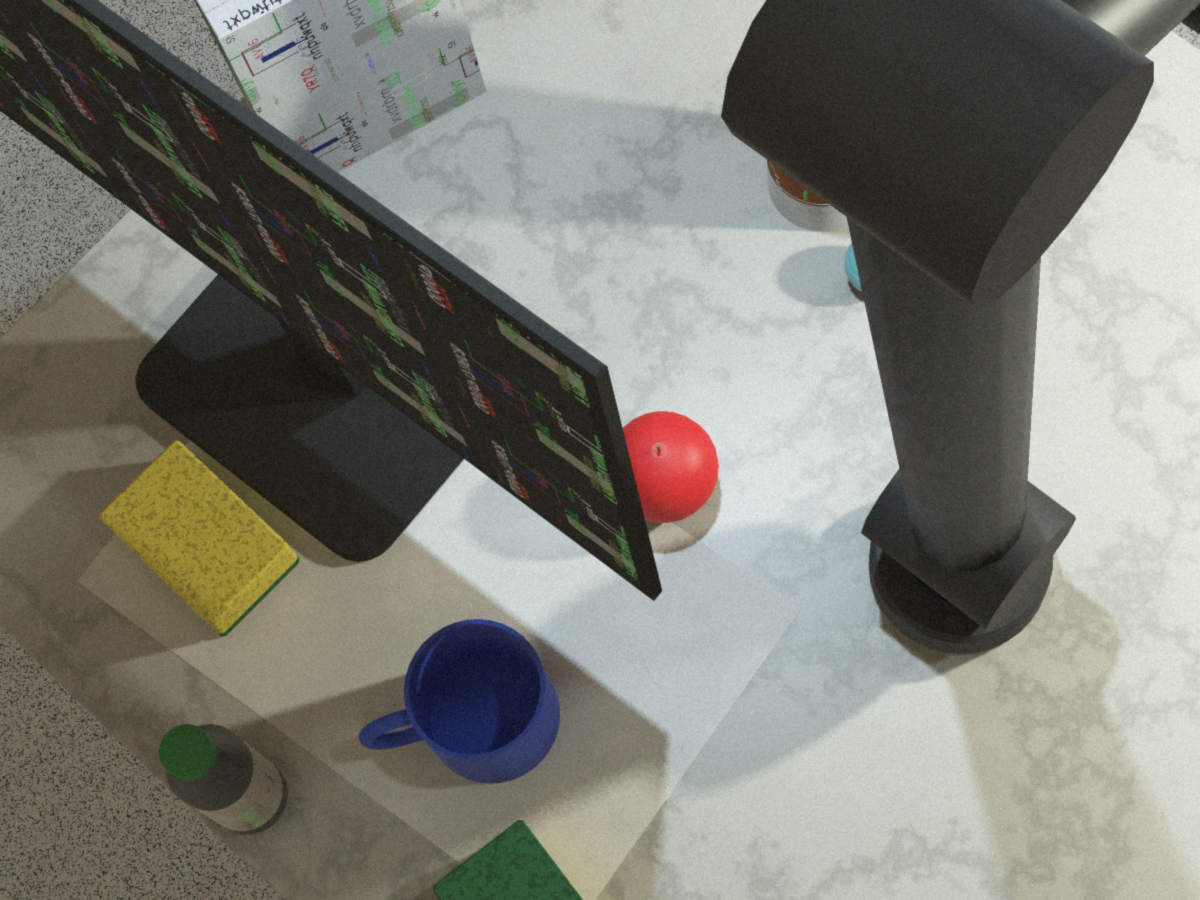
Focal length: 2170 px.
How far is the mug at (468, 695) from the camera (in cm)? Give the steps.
Physical size ≈ 10.0 cm
Opposite edges: (405, 676), (558, 724)
Size in the image = sqrt((558 - 405)^2 + (724 - 676)^2) = 160 px
Depth = focal length * physical size / size in the image = 2170 * 10.0 / 160 = 135.6 cm
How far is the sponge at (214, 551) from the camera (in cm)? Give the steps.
Physical size ≈ 11.5 cm
Opposite edges: (137, 476), (262, 598)
Size in the image = sqrt((262 - 137)^2 + (598 - 476)^2) = 175 px
Depth = focal length * physical size / size in the image = 2170 * 11.5 / 175 = 142.6 cm
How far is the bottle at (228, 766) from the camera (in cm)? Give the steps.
Physical size ≈ 4.7 cm
Opposite edges: (197, 809), (246, 743)
Size in the image = sqrt((246 - 197)^2 + (809 - 743)^2) = 82 px
Depth = focal length * physical size / size in the image = 2170 * 4.7 / 82 = 124.4 cm
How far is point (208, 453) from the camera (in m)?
1.446
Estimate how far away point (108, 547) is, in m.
1.440
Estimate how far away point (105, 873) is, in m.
2.041
